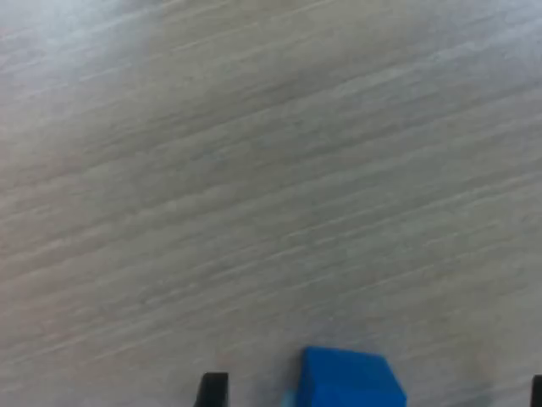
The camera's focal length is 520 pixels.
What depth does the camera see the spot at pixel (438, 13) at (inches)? Depth: 5.9 inches.
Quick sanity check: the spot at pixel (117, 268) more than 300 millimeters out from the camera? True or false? False.
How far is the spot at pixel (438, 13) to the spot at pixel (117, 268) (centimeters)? approx 12.0 centimeters
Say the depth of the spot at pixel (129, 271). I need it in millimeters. Somewhere near 158 millimeters.
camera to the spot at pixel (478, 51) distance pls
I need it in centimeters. Estimated at 15.2 centimeters.
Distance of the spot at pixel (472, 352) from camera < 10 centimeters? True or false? False.
